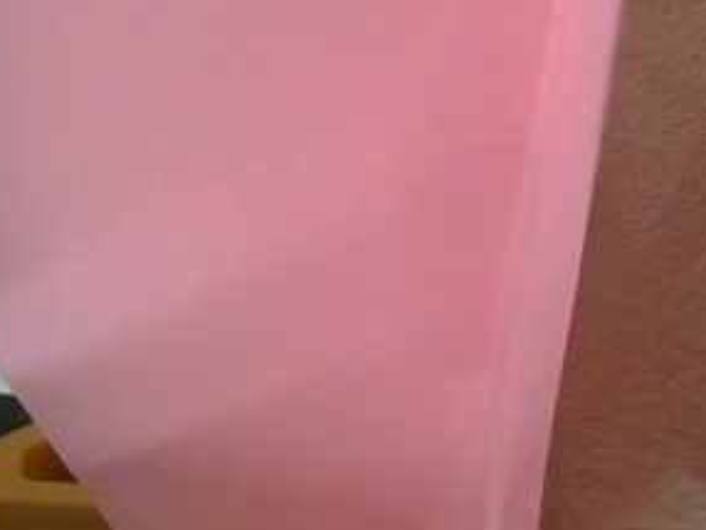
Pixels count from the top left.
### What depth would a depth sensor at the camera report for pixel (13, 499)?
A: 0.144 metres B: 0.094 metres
A

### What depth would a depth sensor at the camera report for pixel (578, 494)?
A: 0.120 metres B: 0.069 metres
A

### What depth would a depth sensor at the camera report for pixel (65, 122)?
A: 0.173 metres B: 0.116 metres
B

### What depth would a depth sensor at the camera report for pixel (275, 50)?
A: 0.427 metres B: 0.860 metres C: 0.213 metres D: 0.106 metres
D

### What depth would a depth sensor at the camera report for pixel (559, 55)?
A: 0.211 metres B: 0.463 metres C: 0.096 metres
C

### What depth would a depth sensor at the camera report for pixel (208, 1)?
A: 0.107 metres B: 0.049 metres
A

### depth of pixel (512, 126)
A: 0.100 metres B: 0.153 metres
A

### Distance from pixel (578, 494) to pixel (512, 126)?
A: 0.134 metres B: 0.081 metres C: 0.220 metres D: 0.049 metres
D

